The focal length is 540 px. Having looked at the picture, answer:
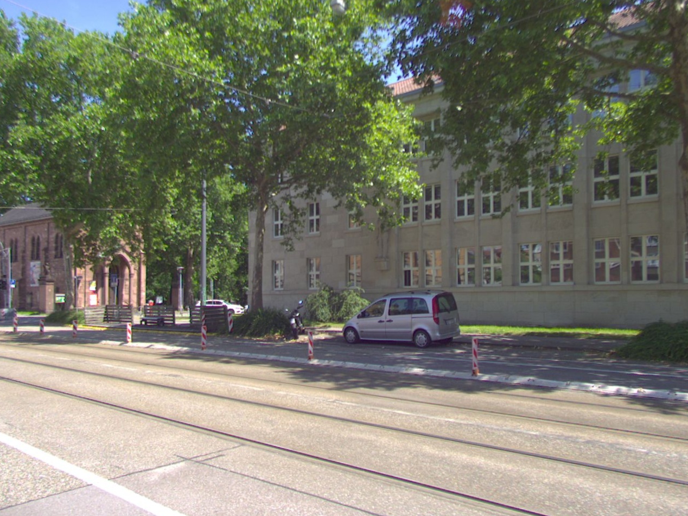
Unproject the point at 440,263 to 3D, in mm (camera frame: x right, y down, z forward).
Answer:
(6182, 387, 35440)

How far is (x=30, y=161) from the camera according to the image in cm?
3074

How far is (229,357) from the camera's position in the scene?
1405cm

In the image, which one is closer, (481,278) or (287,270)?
(481,278)

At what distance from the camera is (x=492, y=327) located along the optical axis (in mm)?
24660

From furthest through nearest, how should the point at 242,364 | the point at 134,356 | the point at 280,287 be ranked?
the point at 280,287 > the point at 134,356 > the point at 242,364

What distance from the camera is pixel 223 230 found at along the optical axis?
64637 millimetres

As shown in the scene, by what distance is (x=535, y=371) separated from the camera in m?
11.8

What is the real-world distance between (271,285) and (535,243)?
696 inches

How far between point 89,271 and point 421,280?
1119 inches

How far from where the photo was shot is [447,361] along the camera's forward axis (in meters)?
13.9

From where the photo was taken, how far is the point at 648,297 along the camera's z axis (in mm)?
22926

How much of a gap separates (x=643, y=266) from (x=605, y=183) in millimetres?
6602

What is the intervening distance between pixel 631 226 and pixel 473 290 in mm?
7367

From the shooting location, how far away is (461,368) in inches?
485

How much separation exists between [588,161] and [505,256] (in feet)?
17.5

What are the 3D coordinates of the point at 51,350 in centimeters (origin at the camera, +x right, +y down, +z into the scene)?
(-917, 280, 1631)

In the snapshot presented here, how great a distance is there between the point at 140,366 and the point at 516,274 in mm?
19573

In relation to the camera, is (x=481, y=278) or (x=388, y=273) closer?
(x=481, y=278)

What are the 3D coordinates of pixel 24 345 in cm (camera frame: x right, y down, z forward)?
(-1114, 297, 1806)

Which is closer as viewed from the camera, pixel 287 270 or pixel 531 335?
pixel 531 335

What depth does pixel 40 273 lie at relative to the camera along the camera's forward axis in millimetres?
53895

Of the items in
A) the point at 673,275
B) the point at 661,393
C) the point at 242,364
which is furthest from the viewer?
the point at 673,275
